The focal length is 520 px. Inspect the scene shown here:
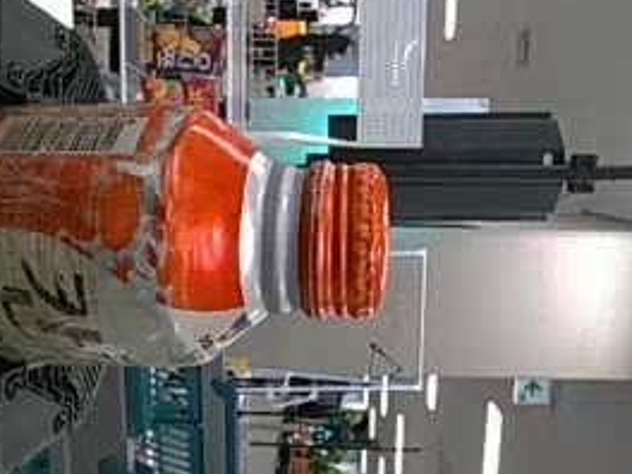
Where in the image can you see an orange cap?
[348,240]

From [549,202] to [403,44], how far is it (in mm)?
668

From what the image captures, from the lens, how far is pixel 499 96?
4.608 m

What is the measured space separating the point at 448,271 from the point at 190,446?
190.1 centimetres

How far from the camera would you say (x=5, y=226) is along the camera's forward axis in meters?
0.116

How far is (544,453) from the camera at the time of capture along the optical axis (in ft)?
11.756

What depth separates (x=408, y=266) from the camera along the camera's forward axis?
2.275 m

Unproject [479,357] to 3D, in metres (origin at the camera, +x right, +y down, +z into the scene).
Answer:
(0.757, 0.559, 2.427)

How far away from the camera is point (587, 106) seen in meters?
3.193

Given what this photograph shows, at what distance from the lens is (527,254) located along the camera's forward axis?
2.346 metres

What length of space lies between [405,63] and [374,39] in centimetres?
11.6

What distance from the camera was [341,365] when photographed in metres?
2.439

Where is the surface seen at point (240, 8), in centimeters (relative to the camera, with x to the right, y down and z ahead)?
(-22.4, -67.9, 151.8)

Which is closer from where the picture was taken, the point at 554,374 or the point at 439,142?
the point at 439,142

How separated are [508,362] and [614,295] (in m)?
0.555

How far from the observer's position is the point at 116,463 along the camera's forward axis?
1.047 feet

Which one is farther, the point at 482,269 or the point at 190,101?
the point at 482,269

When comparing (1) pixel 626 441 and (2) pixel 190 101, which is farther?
(1) pixel 626 441
